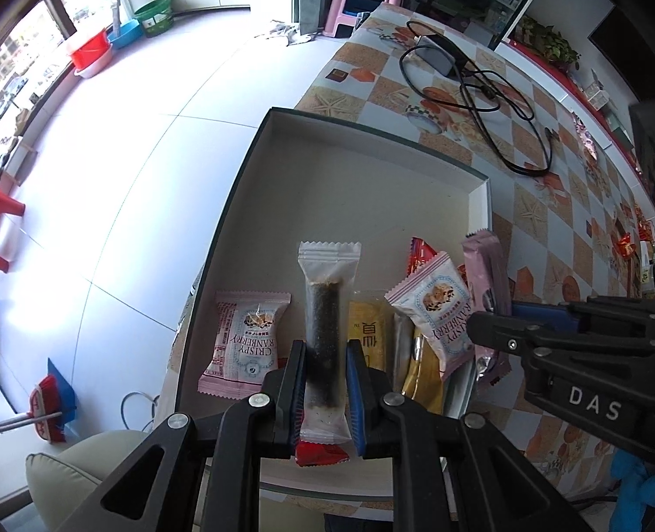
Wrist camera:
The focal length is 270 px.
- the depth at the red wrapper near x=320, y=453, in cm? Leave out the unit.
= 16.6
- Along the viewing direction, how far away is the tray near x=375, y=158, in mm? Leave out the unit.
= 248
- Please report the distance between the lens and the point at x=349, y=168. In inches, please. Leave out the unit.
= 9.5
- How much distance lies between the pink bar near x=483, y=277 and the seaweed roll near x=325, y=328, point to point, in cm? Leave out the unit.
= 9.7
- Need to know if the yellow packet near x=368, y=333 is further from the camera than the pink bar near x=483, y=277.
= Yep.
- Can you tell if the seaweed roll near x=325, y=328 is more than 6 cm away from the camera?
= Yep.
